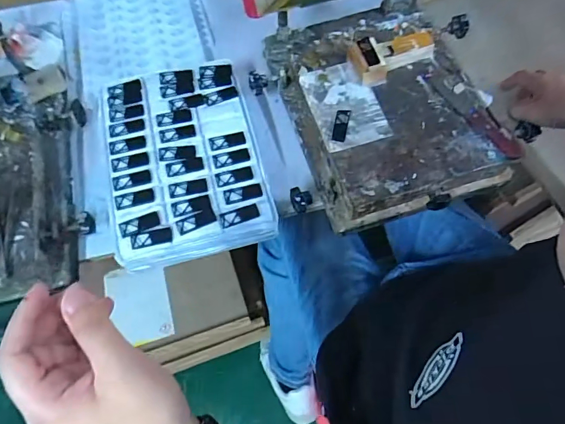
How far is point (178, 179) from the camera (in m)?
0.621
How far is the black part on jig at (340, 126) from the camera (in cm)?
62.2
